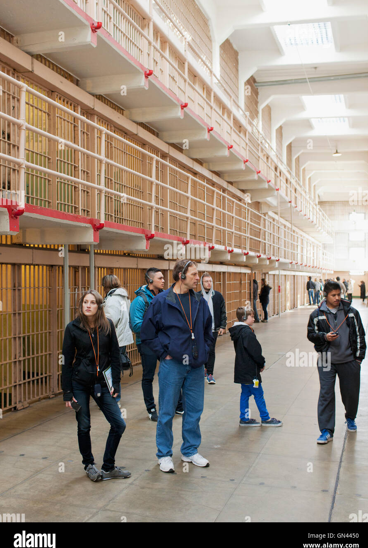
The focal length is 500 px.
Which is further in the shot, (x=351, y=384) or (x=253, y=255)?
(x=253, y=255)

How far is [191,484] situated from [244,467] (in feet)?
2.16

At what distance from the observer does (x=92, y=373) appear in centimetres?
418

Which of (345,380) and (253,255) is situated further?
(253,255)

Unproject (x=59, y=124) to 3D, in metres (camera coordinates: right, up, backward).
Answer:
(-1.89, 2.27, -7.65)

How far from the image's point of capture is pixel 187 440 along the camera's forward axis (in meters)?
4.64

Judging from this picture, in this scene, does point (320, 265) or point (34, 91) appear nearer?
point (34, 91)

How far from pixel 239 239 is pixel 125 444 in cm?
1379

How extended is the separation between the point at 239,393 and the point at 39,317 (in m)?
3.18

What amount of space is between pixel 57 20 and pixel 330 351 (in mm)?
5307

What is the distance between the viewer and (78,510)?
12.0 feet

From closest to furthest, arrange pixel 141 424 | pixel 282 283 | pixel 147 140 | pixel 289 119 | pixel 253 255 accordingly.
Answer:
pixel 141 424
pixel 147 140
pixel 253 255
pixel 289 119
pixel 282 283

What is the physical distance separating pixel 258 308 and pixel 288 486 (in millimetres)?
18803

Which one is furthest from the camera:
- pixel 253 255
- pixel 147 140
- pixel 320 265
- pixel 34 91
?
pixel 320 265

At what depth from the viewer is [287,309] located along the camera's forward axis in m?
29.8

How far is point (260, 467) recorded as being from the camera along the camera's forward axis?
460 centimetres

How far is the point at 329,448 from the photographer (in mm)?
5107

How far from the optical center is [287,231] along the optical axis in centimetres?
2383

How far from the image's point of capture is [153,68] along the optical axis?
30.5 ft

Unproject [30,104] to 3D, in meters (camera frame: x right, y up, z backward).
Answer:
(-2.05, 2.27, -6.73)

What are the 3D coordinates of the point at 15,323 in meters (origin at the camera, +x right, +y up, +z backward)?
(-2.19, -0.64, -6.58)
